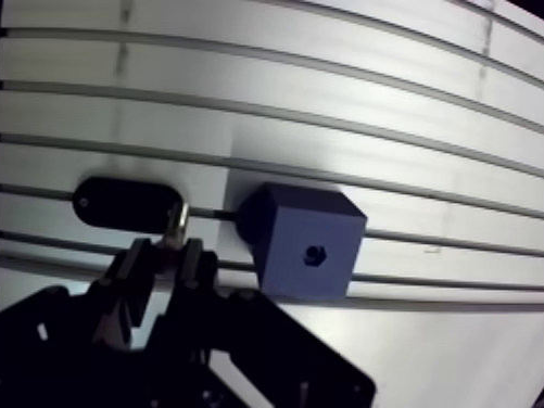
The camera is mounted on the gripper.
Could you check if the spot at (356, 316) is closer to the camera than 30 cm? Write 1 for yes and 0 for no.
0
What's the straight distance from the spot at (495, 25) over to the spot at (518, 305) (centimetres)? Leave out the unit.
35.5
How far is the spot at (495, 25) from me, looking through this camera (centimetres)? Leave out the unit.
35.9
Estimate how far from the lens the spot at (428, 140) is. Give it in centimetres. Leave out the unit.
39.8
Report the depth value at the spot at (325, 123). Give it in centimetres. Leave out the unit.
37.8
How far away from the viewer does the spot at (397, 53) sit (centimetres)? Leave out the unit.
35.7
